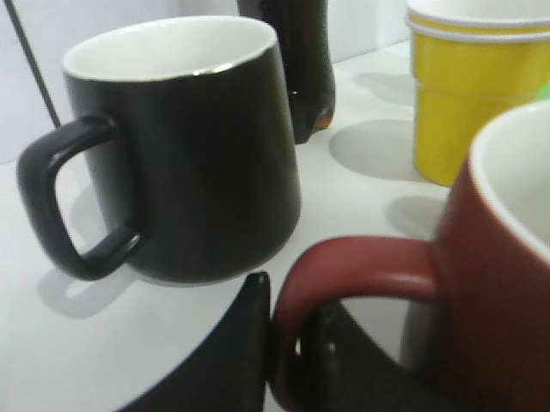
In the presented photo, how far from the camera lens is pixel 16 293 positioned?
18.0 cm

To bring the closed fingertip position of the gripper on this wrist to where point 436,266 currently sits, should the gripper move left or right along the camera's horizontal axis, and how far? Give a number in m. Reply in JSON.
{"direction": "right", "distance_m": 0.028}

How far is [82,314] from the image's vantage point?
0.167 m

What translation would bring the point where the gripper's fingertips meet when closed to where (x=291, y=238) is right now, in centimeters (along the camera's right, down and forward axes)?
(0.5, -1.3, 7.7)

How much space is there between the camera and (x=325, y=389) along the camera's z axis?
0.068 meters

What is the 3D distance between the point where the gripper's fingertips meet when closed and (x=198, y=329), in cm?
5.1

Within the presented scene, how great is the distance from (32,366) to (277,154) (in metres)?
0.116

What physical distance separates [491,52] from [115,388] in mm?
188

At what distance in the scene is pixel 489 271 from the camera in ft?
0.238

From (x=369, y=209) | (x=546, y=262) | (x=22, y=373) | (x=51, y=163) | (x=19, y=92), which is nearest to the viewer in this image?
(x=546, y=262)

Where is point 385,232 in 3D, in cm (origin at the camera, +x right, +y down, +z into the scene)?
(5.1, 1.9, 19.6)

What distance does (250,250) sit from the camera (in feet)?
0.567

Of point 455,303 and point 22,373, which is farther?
point 22,373

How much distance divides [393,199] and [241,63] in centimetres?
11.4

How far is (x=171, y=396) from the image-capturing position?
0.064 meters

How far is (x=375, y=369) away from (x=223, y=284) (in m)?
0.109

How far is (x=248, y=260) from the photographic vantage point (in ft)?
0.573

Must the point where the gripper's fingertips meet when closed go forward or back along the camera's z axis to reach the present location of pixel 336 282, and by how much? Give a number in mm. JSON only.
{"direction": "back", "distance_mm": 39}

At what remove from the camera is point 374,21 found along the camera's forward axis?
402 mm

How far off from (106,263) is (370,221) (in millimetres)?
118

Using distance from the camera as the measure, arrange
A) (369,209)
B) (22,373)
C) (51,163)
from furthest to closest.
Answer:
(369,209), (22,373), (51,163)

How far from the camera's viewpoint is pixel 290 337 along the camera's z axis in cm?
8.9

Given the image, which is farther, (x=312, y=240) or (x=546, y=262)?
(x=312, y=240)

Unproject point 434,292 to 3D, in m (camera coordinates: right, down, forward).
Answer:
(0.030, 0.019, 0.079)

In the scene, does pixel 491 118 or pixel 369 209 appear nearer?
pixel 491 118

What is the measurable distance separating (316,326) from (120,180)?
3.73 inches

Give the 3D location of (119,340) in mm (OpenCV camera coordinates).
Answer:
(-57, 55, 156)
